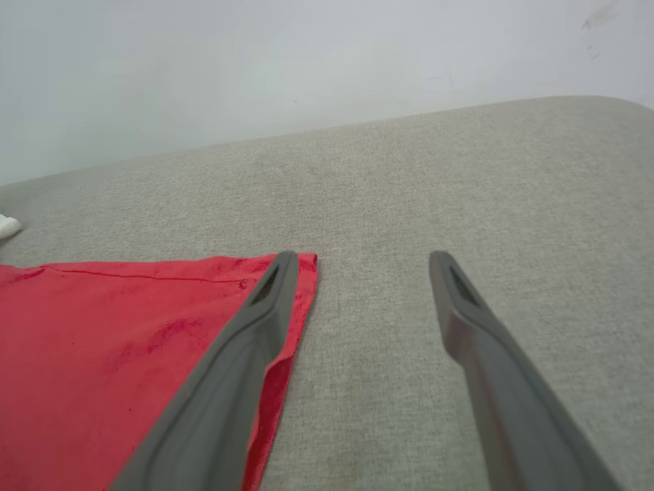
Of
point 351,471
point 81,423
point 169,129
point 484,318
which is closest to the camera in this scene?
point 484,318

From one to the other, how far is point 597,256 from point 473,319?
16.0 centimetres

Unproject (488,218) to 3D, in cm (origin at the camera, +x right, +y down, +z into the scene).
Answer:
(10.7, -1.8, 21.2)

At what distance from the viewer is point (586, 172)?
0.749 ft

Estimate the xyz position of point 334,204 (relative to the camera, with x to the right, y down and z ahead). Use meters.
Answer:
(0.006, -0.031, 0.250)

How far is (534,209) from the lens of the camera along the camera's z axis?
21.1 cm

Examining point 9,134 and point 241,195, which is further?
point 9,134

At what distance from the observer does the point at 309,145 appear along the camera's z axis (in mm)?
334

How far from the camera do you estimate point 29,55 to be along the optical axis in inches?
18.92

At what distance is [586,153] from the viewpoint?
244mm

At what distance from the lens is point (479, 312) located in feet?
0.253

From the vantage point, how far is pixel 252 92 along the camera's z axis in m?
0.506

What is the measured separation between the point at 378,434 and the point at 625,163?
0.267 m

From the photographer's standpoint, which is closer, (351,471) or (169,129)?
(351,471)

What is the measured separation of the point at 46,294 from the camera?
0.798 feet

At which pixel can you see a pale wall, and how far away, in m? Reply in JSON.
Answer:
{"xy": [265, 67], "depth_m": 0.479}

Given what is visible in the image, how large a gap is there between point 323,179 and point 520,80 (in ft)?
1.314

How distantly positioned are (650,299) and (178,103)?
593 millimetres
